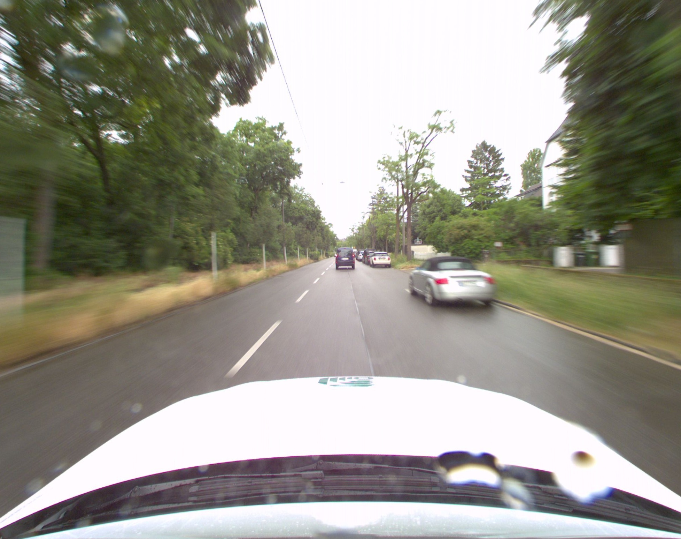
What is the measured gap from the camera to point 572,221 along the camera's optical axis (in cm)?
1247

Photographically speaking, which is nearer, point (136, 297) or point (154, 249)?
point (136, 297)

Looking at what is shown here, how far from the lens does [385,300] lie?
1032 cm

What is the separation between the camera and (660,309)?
5736mm

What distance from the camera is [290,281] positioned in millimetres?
18004

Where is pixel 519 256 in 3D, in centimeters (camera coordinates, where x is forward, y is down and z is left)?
(2217, -84, -1178)

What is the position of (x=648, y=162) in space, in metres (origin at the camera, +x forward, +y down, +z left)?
(9.10, -2.91, -8.46)

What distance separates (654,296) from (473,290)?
344 cm

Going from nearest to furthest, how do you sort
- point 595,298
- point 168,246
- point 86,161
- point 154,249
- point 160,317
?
1. point 86,161
2. point 595,298
3. point 160,317
4. point 154,249
5. point 168,246

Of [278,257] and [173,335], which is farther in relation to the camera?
[278,257]

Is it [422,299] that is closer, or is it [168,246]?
[422,299]

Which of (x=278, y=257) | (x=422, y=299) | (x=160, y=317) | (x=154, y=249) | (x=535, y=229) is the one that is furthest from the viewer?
(x=278, y=257)

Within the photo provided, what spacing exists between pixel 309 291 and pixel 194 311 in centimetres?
432

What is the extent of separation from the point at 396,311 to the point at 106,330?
6362 mm

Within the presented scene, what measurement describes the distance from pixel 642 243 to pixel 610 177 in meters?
2.24

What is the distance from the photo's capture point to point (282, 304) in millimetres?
9869

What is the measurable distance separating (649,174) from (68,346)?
45.8 feet

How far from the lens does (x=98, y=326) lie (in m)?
7.01

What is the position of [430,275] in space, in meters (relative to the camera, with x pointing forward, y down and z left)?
(9.39, 0.14, -2.50)

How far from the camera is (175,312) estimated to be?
9.46 meters

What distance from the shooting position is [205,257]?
25.9m

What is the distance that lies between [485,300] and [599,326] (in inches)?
130

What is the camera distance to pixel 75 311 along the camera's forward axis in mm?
7371
